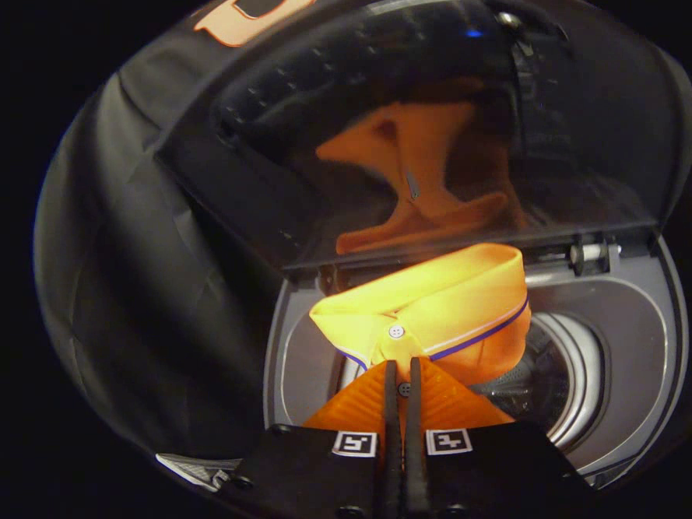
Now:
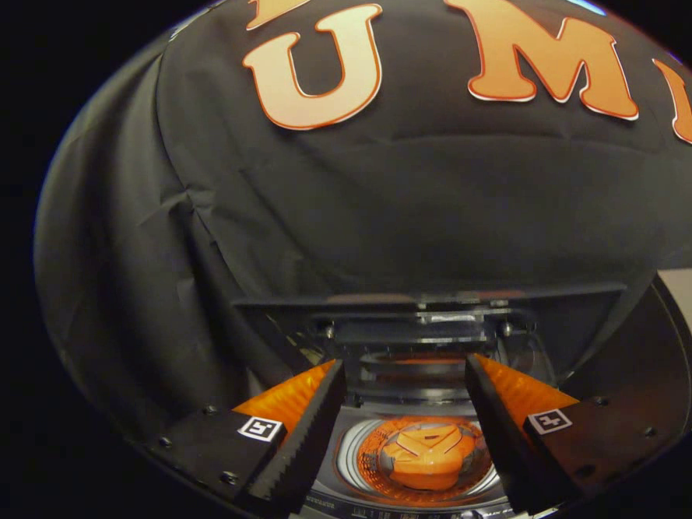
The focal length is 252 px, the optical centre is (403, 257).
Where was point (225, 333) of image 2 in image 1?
[238, 253]
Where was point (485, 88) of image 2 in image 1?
out of view
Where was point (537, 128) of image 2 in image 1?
out of view
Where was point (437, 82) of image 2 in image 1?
out of view
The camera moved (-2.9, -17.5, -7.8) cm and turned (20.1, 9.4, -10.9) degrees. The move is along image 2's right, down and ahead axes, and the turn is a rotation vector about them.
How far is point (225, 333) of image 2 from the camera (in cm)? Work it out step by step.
Match in image 1: (238, 253)
Lens distortion: too large to triangulate
Depth ≈ 56.3 cm
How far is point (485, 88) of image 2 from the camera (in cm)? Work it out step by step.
Match in image 1: out of view, so can't triangulate
Depth ≈ 29.5 cm
